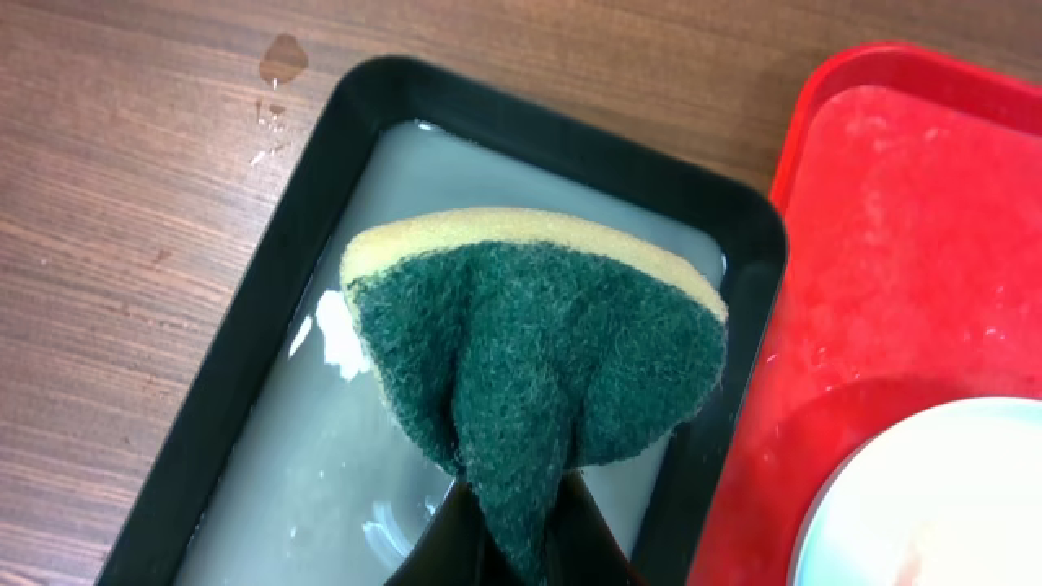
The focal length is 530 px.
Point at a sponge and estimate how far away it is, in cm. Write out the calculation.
Pixel: (541, 326)
Edges: (410, 439), (653, 247)
Apparent span = sqrt((653 - 410)^2 + (439 - 247)^2) = 310 px
Physical span ≈ 4.3 cm
Depth = focal length * physical span / apparent span = 530 * 4.3 / 310 = 7.4 cm
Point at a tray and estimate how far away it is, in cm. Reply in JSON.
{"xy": [906, 332], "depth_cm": 23.7}
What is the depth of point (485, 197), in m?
0.241
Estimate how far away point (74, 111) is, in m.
0.245
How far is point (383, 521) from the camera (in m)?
0.218
